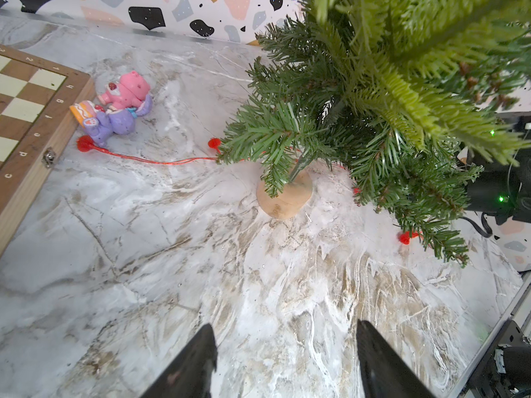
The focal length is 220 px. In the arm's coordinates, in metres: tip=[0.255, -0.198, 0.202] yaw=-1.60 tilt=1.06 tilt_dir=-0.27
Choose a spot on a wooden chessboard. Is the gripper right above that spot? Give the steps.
Wooden chessboard: at (25, 89)
Spot straight below the gripper: (220, 344)
Gap right in the picture ≈ -0.256 m
Gap up in the picture ≈ 0.231 m
Picture right, in the arm's axes = (cos(yaw), sin(yaw)) = (cos(-1.60), sin(-1.60)) = (-0.029, -1.000)
Picture up, in the arm's axes = (-sin(yaw), cos(yaw)) = (1.000, -0.029)
Move = gap right × picture right + gap up × picture up = -0.256 × (-0.029, -1.000) + 0.231 × (1.000, -0.029) = (0.238, 0.249) m
New position = tip + move = (0.255, -0.198) + (0.238, 0.249) = (0.493, 0.051) m
Distance to move = √(0.238² + 0.249²) = 0.344 m
Lined up (within 0.02 m)? 0.344 ≥ 0.02, so no
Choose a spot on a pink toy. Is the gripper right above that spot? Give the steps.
Pink toy: at (124, 94)
Spot straight below the gripper: (220, 344)
Gap right in the picture ≈ -0.175 m
Gap up in the picture ≈ 0.275 m
Picture right, in the arm's axes = (cos(yaw), sin(yaw)) = (cos(-1.60), sin(-1.60)) = (-0.029, -1.000)
Picture up, in the arm's axes = (-sin(yaw), cos(yaw)) = (1.000, -0.029)
Move = gap right × picture right + gap up × picture up = -0.175 × (-0.029, -1.000) + 0.275 × (1.000, -0.029) = (0.280, 0.167) m
New position = tip + move = (0.255, -0.198) + (0.280, 0.167) = (0.535, -0.031) m
Distance to move = √(0.280² + 0.167²) = 0.326 m
Lined up (within 0.02 m)? 0.326 ≥ 0.02, so no
